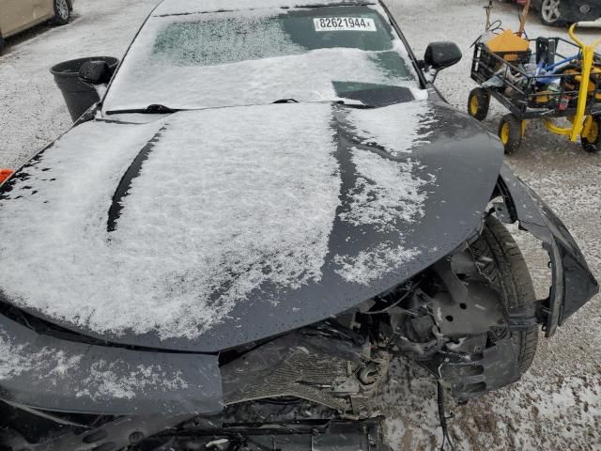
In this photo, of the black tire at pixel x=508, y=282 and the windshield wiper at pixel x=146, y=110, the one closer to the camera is the black tire.
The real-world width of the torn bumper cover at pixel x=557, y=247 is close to 1.1 ft.
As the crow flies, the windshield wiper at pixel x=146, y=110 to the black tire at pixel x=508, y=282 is 5.4 ft.
